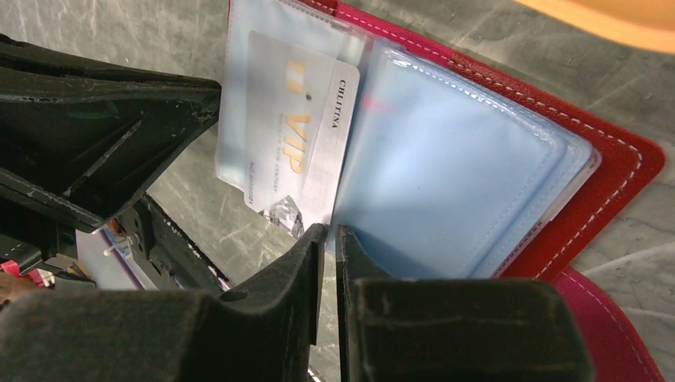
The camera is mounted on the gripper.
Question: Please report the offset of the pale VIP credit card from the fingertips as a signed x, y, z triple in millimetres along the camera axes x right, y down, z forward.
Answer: [-10, -58, -20]

